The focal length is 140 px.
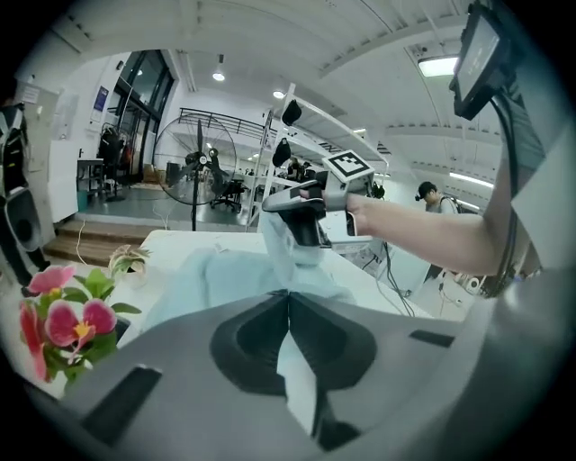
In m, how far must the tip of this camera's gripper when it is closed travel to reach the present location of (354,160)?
0.21

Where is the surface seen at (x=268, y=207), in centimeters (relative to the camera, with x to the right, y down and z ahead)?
(-3.2, -3.4, 22.8)

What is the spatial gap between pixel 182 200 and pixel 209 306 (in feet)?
3.75

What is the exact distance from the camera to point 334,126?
1.36m

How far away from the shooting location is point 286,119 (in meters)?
1.05

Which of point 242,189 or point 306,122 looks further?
point 242,189

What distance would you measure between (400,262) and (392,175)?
16.396ft

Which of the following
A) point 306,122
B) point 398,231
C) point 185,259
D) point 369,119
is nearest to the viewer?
point 398,231

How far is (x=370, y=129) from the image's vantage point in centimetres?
214.3

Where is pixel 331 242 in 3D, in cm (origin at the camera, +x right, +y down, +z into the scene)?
(6.1, 2.1, 18.1)

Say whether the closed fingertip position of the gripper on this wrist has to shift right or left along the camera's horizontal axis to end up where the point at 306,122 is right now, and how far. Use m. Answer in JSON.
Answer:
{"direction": "right", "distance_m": 0.234}

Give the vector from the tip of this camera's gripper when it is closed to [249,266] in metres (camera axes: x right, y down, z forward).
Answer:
(-0.109, 0.053, 0.240)

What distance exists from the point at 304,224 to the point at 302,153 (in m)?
1.71

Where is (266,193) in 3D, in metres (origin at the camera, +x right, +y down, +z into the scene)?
(-0.193, -0.323, 1.252)

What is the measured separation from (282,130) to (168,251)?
4.148 feet

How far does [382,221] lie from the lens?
7.07 inches

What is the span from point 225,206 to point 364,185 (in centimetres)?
292.4

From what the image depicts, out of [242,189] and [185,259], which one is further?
[242,189]

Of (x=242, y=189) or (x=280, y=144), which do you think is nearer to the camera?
(x=280, y=144)

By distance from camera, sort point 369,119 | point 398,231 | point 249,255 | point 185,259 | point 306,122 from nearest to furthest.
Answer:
point 398,231 → point 185,259 → point 249,255 → point 306,122 → point 369,119

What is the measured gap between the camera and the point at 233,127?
5126mm

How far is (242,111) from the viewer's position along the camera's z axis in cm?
480.7

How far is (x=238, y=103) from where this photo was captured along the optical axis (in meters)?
4.58

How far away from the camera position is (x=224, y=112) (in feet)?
15.05

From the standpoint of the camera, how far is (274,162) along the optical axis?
1167mm

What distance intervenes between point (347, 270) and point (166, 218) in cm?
204.6

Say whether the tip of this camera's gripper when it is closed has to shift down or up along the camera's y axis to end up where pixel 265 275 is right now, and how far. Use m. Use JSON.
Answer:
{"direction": "down", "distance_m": 0.068}
